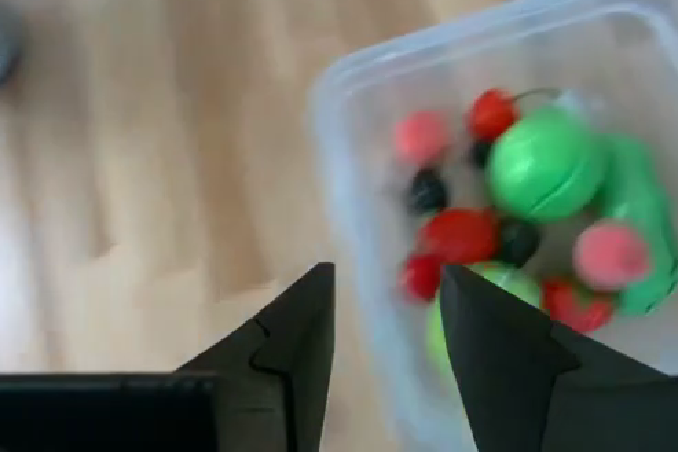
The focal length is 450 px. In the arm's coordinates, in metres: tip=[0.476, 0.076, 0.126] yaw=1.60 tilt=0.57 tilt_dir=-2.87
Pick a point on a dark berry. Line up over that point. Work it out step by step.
Dark berry: pixel (427, 197)
Spot straight below the gripper: (412, 292)
Offset right in the image ≈ 0.009 m
Offset up in the image ≈ 0.048 m
Image right, in the arm's axes = (cos(yaw), sin(yaw)) = (cos(1.60), sin(1.60)) = (-0.029, 1.000)
Image up, in the arm's axes = (-sin(yaw), cos(yaw)) = (-1.000, -0.029)
Move = offset right × image right + offset up × image up = 0.009 × (-0.029, 1.000) + 0.048 × (-1.000, -0.029) = (-0.048, 0.008) m
Target = tip + move = (0.476, 0.076) + (-0.048, 0.008) = (0.428, 0.084) m
Length of the move = √((-0.048)² + 0.008²) = 0.049 m
Lined up before the move (within 0.02 m)? 0.049 ≥ 0.02, so no
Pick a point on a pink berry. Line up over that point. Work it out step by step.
Pink berry: pixel (421, 131)
Spot straight below the gripper: (412, 292)
Offset right in the image ≈ 0.007 m
Offset up in the image ≈ 0.081 m
Image right, in the arm's axes = (cos(yaw), sin(yaw)) = (cos(1.60), sin(1.60)) = (-0.029, 1.000)
Image up, in the arm's axes = (-sin(yaw), cos(yaw)) = (-1.000, -0.029)
Move = offset right × image right + offset up × image up = 0.007 × (-0.029, 1.000) + 0.081 × (-1.000, -0.029) = (-0.081, 0.005) m
Target = tip + move = (0.476, 0.076) + (-0.081, 0.005) = (0.395, 0.081) m
Length of the move = √((-0.081)² + 0.005²) = 0.081 m
Lined up before the move (within 0.02 m)? 0.081 ≥ 0.02, so no
